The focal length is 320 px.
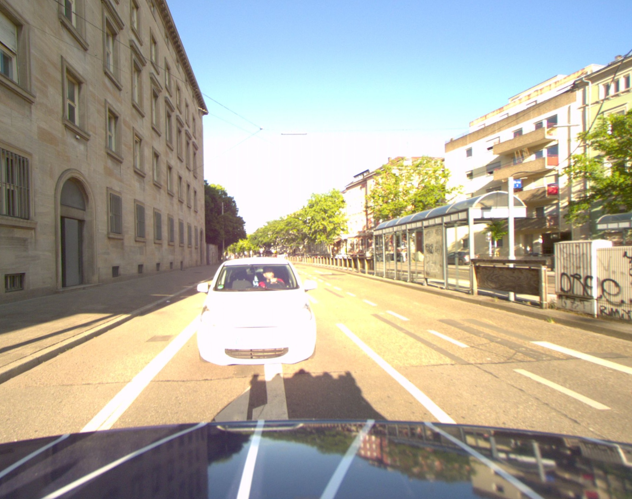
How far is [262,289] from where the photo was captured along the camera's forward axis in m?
6.03

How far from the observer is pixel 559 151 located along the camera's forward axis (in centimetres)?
3453

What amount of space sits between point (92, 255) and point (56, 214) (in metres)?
2.95

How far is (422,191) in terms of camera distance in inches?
1813

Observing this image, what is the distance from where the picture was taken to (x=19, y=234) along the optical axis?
848 cm

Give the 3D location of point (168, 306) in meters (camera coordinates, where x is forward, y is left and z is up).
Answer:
(10.26, 5.03, -1.93)

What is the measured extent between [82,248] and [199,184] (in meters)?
25.6

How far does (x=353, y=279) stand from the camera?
1862cm

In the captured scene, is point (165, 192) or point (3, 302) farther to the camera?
point (165, 192)

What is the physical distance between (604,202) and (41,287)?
39683 millimetres

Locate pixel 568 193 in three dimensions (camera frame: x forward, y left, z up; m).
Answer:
(33.97, -22.24, 5.02)

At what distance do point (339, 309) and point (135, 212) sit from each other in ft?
46.4

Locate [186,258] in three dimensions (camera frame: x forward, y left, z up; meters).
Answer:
(29.20, 12.51, -0.87)

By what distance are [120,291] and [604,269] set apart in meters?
14.6

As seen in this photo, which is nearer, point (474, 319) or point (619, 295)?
point (619, 295)

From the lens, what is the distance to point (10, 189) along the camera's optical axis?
8163 mm

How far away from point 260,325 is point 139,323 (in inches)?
209

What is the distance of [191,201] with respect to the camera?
3206cm

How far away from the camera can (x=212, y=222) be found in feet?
163

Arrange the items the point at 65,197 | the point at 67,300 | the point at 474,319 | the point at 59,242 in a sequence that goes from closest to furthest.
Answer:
the point at 474,319, the point at 67,300, the point at 59,242, the point at 65,197

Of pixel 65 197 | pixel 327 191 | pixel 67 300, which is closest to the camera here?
pixel 67 300

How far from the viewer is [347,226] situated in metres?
66.7
